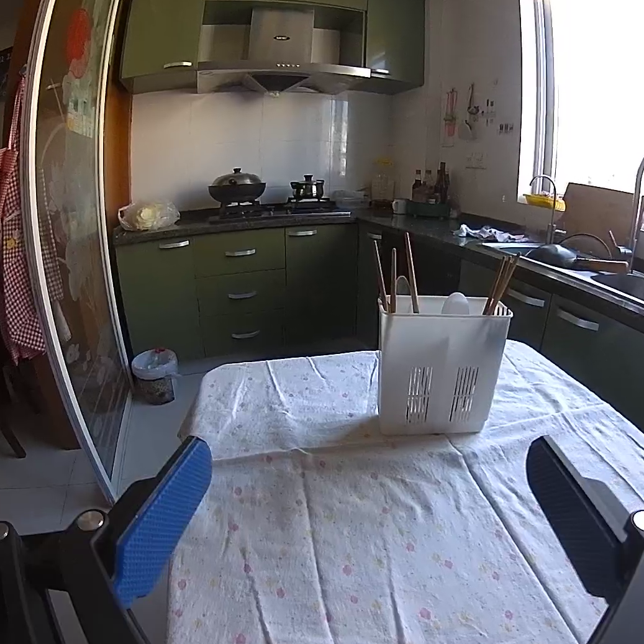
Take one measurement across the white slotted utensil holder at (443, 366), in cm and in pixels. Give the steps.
True size ≈ 13.6 cm
Edges: (379, 364), (499, 366)
Size in the image = sqrt((499 - 379)^2 + (366 - 364)^2) = 120 px
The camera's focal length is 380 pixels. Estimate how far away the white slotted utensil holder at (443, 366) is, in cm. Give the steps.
Distance = focal length * true size / size in the image = 380 * 13.6 / 120 = 43.1 cm
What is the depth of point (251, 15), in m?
1.54
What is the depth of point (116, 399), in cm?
138.2
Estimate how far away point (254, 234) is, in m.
1.78
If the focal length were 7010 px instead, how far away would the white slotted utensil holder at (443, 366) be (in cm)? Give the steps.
Distance = focal length * true size / size in the image = 7010 * 13.6 / 120 = 794.5 cm
